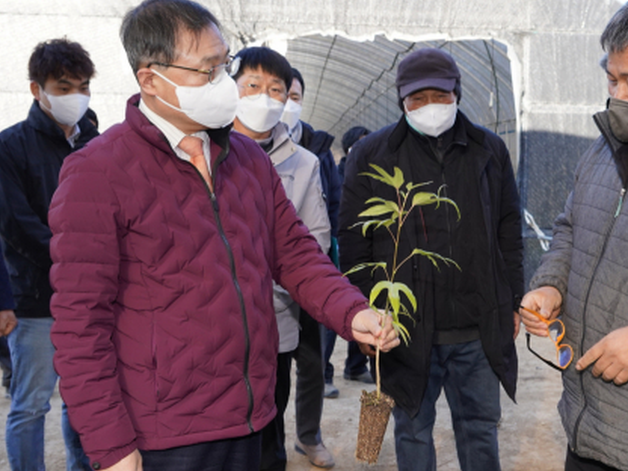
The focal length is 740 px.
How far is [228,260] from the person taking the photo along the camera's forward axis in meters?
2.08

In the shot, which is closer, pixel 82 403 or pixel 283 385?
pixel 82 403

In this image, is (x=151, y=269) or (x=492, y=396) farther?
(x=492, y=396)

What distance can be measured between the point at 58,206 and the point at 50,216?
0.05 metres

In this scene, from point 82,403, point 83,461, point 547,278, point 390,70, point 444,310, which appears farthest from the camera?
point 390,70

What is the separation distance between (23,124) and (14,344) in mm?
1095

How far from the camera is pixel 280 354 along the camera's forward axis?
138 inches

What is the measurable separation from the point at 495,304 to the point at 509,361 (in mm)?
293

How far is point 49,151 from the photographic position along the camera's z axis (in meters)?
3.84

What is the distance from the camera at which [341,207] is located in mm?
3504

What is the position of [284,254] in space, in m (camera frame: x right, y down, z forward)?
(-0.09, 0.06, 2.45)

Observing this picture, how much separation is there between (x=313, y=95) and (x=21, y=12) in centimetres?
1308

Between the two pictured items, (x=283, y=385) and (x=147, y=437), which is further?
(x=283, y=385)

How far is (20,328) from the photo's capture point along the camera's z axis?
373cm

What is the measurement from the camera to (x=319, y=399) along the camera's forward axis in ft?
15.2

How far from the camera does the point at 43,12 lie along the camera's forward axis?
837cm

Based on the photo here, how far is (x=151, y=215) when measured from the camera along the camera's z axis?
79.1 inches

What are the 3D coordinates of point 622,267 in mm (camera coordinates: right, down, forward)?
(890, 94, 2067)

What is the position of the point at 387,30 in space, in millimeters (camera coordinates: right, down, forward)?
(845, -2352, 8479)

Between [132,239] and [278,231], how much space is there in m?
0.57

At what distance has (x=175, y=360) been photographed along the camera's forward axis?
200 centimetres

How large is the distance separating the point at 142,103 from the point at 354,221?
1.42m

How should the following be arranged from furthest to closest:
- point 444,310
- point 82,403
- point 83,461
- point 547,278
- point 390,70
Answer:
point 390,70
point 83,461
point 444,310
point 547,278
point 82,403
